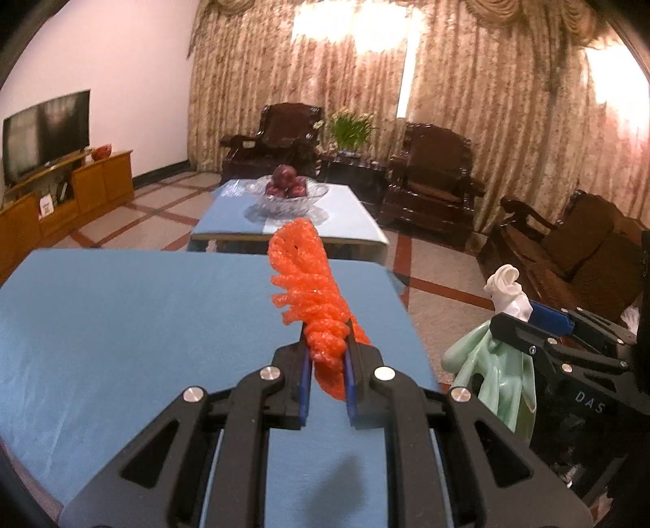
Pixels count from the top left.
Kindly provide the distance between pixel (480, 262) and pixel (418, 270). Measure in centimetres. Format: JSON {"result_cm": 67.2}
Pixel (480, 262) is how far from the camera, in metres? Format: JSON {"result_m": 1.763}
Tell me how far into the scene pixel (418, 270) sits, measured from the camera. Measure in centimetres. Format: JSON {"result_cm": 157.7}
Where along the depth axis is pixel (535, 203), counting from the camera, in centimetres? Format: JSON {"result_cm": 203.4}
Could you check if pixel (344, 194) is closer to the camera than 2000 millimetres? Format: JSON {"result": true}
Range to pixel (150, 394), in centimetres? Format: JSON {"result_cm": 24.7}
